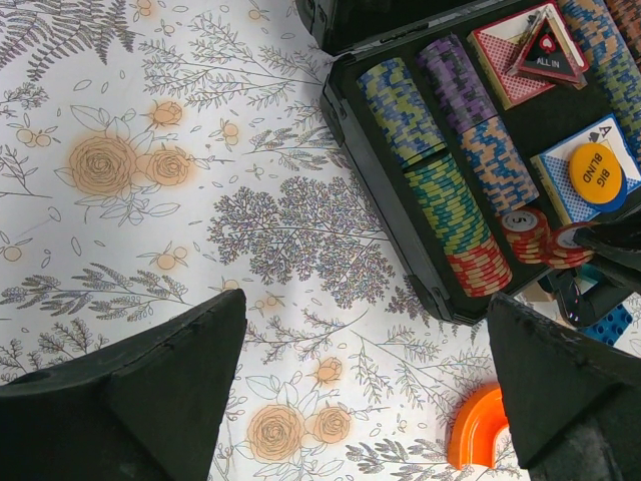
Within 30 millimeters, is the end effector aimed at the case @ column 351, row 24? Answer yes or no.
Yes.
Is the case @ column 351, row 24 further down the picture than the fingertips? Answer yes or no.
No.
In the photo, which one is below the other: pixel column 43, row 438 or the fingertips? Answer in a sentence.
Pixel column 43, row 438 appears below the fingertips in the photo.
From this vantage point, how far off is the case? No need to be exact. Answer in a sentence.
The depth is 274 millimeters.
